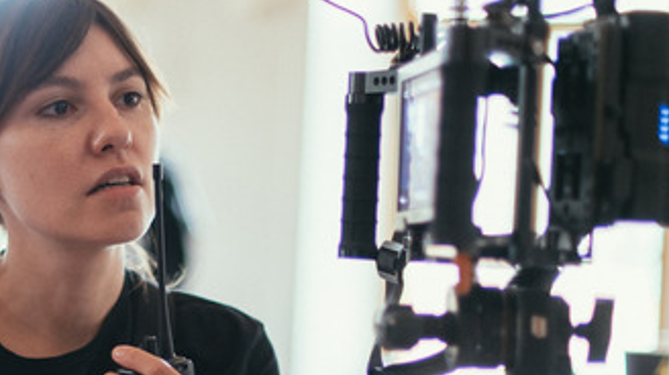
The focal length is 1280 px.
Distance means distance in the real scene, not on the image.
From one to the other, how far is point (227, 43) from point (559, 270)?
310 cm

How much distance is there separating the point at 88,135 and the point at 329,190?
9.80ft

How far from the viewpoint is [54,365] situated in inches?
54.8

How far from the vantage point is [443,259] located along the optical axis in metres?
1.33

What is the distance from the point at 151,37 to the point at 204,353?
296cm

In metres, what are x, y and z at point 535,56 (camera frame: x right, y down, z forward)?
(0.19, -0.12, 1.25)

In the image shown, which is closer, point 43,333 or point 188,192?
point 43,333

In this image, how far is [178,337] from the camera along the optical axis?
1.46 metres

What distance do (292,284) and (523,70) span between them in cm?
300

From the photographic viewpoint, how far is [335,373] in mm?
4367

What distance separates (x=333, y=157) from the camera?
4438mm

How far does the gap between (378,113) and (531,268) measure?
0.31 meters

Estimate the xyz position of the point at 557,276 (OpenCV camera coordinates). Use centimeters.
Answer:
(22, 9, 130)

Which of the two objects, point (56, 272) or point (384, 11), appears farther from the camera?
point (384, 11)

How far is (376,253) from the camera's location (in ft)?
4.82

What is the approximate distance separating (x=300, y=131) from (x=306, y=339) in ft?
2.26

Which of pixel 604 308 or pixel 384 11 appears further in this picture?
pixel 384 11

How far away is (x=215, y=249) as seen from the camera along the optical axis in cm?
423

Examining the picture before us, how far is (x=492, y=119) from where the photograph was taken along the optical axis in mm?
3920

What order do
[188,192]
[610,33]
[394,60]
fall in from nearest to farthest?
[610,33] → [394,60] → [188,192]

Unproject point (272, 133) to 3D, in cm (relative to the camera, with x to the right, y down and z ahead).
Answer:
(-21, -18, 427)

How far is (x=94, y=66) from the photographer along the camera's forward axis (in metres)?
1.48

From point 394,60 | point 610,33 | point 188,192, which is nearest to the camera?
point 610,33
